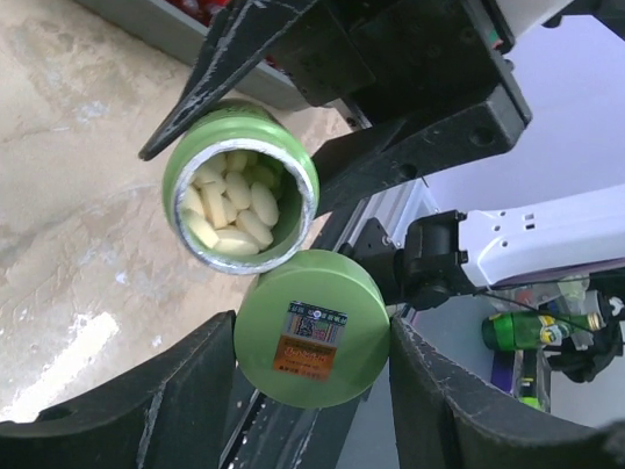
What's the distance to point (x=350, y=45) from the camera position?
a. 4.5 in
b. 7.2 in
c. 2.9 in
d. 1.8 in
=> b.
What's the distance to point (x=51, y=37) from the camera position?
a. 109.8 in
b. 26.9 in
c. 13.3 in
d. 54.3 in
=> c.
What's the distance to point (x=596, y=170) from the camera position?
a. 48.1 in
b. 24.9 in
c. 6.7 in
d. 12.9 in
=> b.
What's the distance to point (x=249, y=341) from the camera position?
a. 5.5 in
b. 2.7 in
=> a.
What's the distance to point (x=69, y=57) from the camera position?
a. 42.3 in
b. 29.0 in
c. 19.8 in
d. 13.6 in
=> d.
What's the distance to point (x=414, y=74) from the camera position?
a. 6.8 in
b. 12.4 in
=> a.
